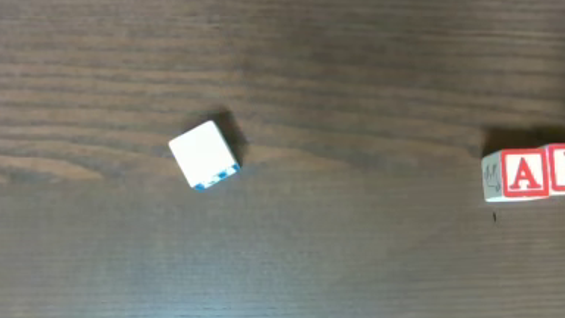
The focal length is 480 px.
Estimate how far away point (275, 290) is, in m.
0.306
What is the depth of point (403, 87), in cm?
32.3
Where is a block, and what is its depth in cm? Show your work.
Pixel: (200, 149)
Opposite edges: (190, 130), (217, 182)
Size in the image = sqrt((217 - 190)**2 + (182 - 130)**2) = 59 px
Actual size ~ 3.5 cm
Distance = focal length * actual size / size in the image = 480 * 3.5 / 59 = 28.5 cm
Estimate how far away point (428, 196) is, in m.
0.317
